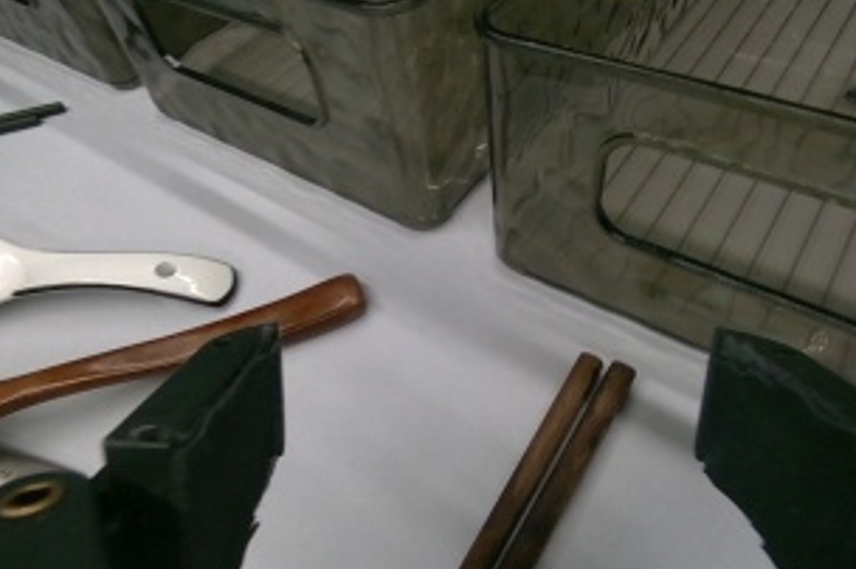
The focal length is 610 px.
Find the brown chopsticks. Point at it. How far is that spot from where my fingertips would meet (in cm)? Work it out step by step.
Where the fingertips would meet: at (478, 362), depth ≈ 11.2 cm
Brown chopsticks: at (530, 497), depth ≈ 14.7 cm
Ahead = object depth − fingertip depth = 14.7 − 11.2 = 3.5 cm
Right of the fingertips ≈ 1.5 cm
Down from the fingertips ≈ 3.5 cm
Distance = √(ahead² + right² + down²) = √(3.5² + 1.5² + 3.5²) = 5.2 cm
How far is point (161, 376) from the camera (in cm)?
17.8
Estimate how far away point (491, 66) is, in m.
0.135
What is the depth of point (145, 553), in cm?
6.6
